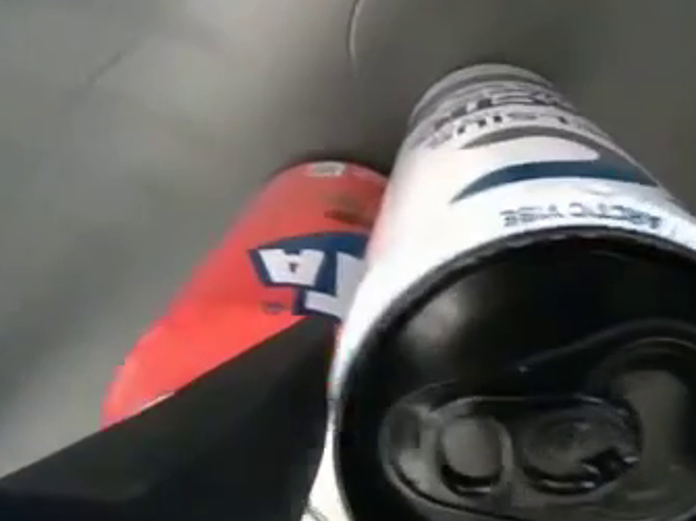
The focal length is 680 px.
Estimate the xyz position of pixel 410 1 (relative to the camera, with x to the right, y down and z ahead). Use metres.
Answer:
(0.020, -0.081, 0.206)

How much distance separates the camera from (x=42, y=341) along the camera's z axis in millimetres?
267

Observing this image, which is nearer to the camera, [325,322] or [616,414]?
[616,414]

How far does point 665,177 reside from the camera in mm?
220

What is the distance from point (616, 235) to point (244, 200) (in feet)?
0.599

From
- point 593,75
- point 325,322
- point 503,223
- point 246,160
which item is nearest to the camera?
point 503,223

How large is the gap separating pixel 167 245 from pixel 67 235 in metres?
0.033

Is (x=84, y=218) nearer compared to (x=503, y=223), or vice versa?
(x=503, y=223)

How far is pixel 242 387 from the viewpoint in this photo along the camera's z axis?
82mm

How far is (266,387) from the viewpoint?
84 mm

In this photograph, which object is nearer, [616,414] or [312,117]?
[616,414]

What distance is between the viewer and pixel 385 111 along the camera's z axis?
0.220 m

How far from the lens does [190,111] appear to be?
0.743 feet

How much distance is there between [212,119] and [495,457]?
176 millimetres

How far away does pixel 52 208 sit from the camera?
0.245 m

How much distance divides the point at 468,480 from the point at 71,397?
23.2 cm

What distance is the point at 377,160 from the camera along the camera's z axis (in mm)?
227

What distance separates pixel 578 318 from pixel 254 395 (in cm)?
3.8

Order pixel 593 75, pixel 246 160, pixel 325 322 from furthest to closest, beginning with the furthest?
pixel 246 160
pixel 593 75
pixel 325 322

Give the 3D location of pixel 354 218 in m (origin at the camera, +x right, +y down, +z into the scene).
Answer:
(0.002, -0.010, 0.168)

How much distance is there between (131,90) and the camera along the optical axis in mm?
226

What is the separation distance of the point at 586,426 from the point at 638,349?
0.011m

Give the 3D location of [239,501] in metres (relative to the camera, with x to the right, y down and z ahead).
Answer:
(-0.012, 0.028, 0.082)
